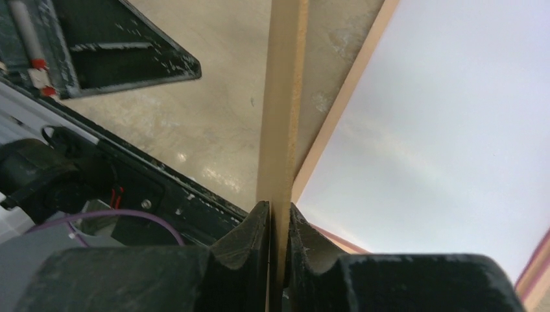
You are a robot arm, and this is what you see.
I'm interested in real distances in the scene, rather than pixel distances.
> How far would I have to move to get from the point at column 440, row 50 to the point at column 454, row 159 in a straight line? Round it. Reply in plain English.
Approximately 14 centimetres.
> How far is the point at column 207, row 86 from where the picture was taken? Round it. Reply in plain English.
39 centimetres.
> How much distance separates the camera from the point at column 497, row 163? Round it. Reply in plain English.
Approximately 35 centimetres.
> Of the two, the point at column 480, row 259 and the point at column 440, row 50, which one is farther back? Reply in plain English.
The point at column 440, row 50.
